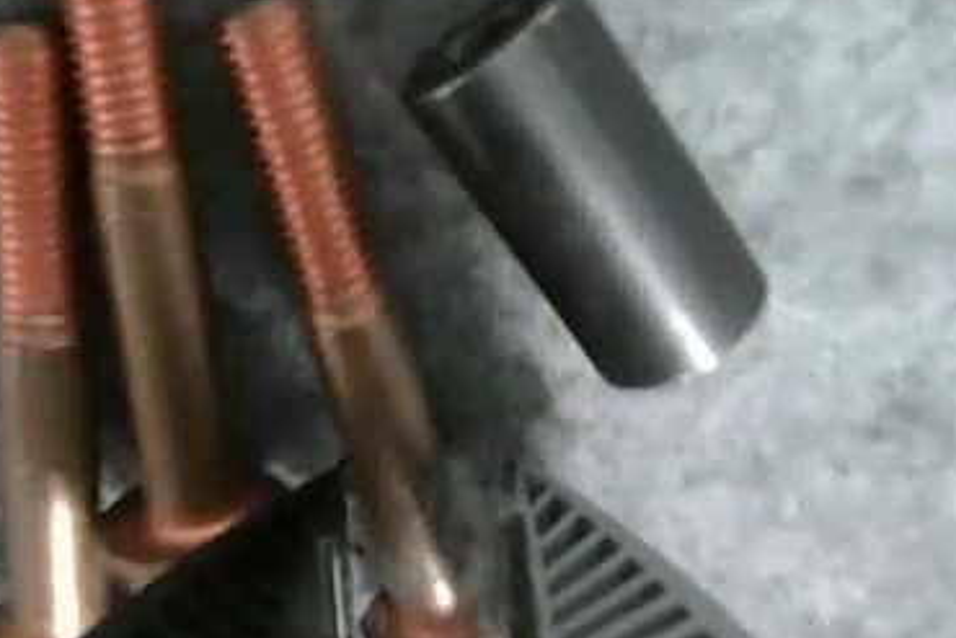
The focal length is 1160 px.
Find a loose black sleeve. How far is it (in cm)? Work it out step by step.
Pixel: (587, 182)
Edge pixels: (470, 14), (716, 365)
Apparent size = √((716 - 470)² + (365 - 14)²) = 429 px
Actual size ≈ 3.9 cm
Depth = focal length × actual size / apparent size = 1160 × 3.9 / 429 = 10.5 cm
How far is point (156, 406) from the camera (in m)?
0.113
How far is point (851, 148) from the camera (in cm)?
11.3
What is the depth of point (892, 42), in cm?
10.9
